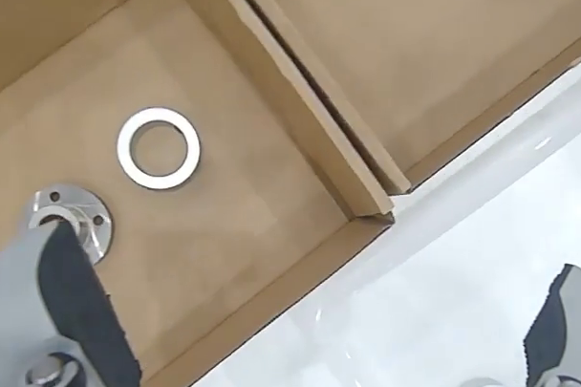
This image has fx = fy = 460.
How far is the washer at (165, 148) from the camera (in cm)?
28.3
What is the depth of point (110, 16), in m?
0.287
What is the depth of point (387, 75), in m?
0.312
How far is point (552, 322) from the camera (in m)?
0.104
